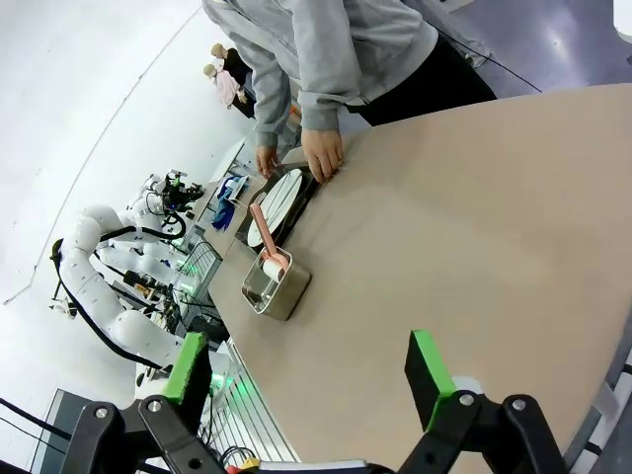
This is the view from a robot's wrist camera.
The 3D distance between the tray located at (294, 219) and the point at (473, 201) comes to 515 mm.
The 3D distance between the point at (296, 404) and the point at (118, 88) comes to 4698 mm.
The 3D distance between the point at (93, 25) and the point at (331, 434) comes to 5349 mm.
